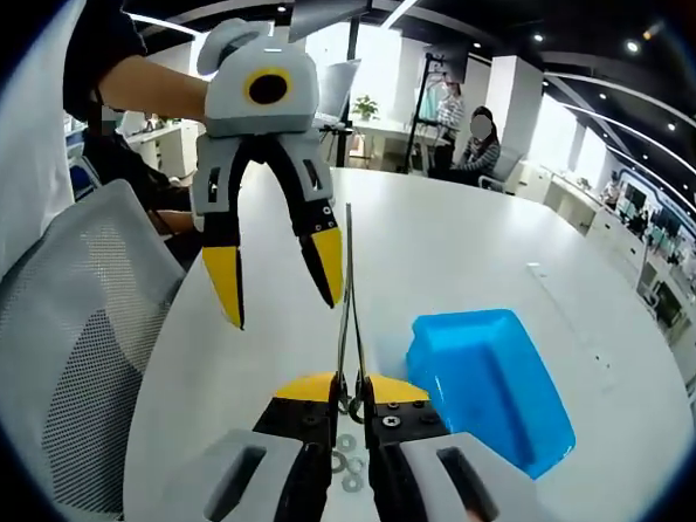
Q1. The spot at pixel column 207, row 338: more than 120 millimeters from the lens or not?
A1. yes

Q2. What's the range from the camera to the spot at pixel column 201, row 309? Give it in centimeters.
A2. about 23.8 centimeters

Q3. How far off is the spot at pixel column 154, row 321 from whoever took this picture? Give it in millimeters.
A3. about 218 millimeters

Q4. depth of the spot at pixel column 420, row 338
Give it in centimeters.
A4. about 18.7 centimeters

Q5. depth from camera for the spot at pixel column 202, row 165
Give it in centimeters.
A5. about 13.2 centimeters

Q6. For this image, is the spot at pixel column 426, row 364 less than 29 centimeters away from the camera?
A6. yes

